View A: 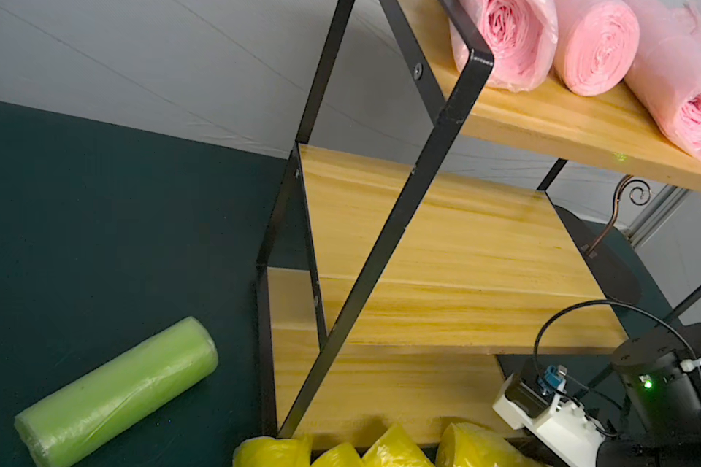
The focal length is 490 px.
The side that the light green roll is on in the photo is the left.
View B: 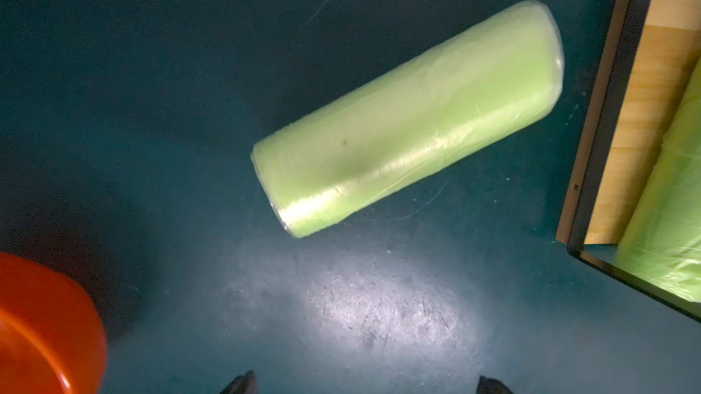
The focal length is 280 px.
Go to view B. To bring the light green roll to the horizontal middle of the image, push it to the left.
